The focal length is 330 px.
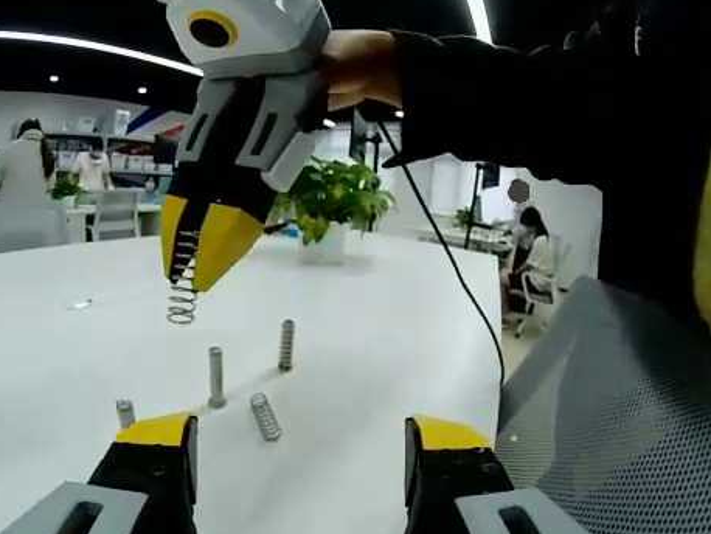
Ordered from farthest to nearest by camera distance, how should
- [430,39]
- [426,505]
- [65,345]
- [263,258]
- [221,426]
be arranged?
[263,258]
[65,345]
[221,426]
[430,39]
[426,505]

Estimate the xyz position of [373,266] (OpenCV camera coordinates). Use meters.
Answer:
(0.056, -0.002, 1.029)

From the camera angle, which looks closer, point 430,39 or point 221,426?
point 430,39

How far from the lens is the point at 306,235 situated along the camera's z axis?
2.999 ft

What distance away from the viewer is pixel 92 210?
223.0 cm

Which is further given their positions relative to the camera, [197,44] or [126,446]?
[197,44]

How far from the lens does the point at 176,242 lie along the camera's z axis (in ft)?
0.525

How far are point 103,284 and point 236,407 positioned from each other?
460mm

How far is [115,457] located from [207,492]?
0.152m

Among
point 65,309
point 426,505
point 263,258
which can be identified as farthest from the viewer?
point 263,258

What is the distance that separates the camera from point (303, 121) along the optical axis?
0.154 m

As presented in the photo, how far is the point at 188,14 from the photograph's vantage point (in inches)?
4.28

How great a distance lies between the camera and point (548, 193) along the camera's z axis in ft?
14.762

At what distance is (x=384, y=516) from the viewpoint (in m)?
0.172

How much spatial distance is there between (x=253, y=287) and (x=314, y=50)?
1.822 feet

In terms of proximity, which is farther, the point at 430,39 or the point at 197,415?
the point at 197,415

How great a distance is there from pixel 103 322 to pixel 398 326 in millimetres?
459

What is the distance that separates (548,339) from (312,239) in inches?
27.83

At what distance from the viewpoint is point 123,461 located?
0.055 m

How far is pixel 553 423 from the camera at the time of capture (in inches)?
9.20

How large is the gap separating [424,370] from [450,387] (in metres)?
0.048

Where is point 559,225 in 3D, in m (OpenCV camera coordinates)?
(3.254, -0.629, 4.434)

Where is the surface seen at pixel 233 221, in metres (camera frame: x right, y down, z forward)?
(-0.059, -0.022, 0.150)
